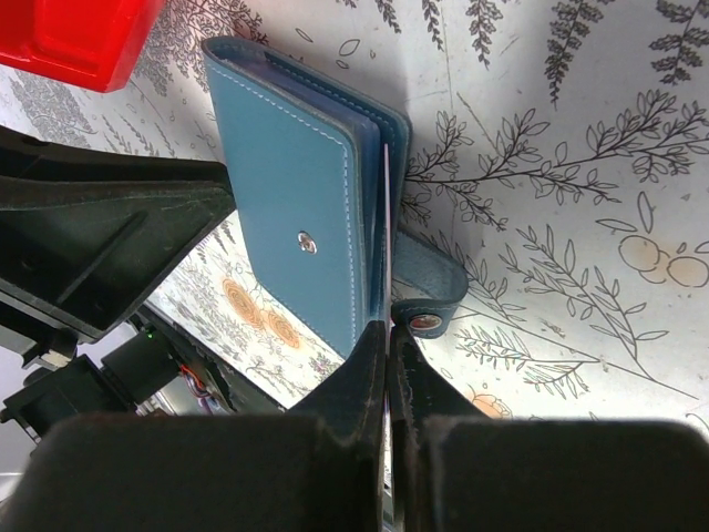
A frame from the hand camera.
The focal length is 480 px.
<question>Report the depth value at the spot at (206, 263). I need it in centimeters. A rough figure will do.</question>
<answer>around 32 cm</answer>
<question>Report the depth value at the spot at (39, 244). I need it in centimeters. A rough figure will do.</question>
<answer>around 18 cm</answer>
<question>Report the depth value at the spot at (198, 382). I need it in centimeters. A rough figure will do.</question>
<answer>around 53 cm</answer>
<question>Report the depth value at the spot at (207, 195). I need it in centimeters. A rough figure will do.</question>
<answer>around 20 cm</answer>
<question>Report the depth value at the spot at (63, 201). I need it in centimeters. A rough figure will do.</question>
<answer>around 18 cm</answer>
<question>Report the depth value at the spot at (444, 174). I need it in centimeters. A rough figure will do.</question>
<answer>around 13 cm</answer>
